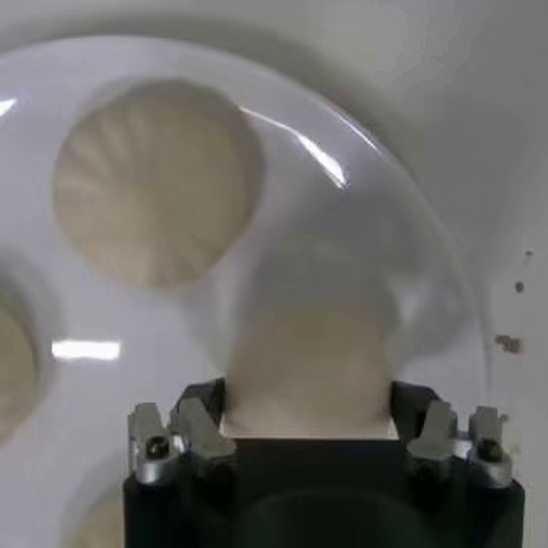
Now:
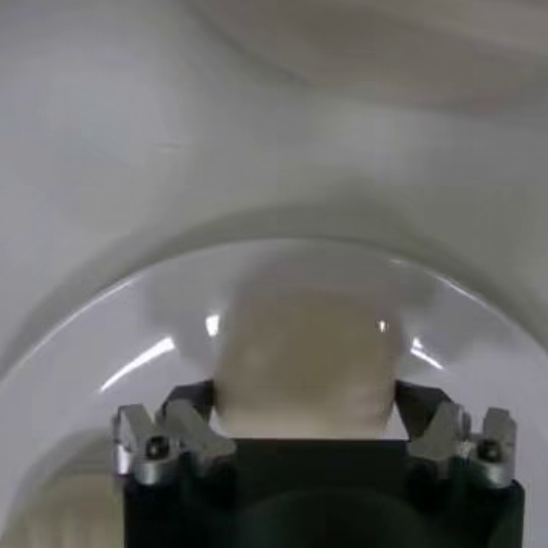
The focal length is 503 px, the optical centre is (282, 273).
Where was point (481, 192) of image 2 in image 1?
[357, 16]
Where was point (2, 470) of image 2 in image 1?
out of view
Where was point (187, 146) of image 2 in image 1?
out of view
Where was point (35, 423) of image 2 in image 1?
out of view
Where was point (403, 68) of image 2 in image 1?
out of view
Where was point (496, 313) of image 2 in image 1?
[357, 132]
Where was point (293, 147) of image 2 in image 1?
out of view
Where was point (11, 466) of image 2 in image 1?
out of view
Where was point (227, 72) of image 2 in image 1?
out of view
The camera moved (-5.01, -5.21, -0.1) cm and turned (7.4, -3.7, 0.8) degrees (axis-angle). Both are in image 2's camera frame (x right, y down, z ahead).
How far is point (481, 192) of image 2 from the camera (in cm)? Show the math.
Match in image 1: (357, 16)
Lens distortion: small
With the camera's turn undone = (357, 16) rotated by (-7.4, 3.7, -0.8) degrees = (383, 90)
Parallax in y = 90 − 192 = -102 px
Pixels from centre = 90 − 273 = -183 px
Depth = (focal length × move down − pixels from centre × move ahead) / parallax = (503 × (-5.21) − (-183) × (-0.1)) / (-102) = (-2620.63 − 18.3) / (-102) = -2638.93 / (-102) = 25.9 cm
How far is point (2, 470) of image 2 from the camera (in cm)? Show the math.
Match in image 1: out of view, so can't triangulate
Depth by eye ≈ 22.3 cm
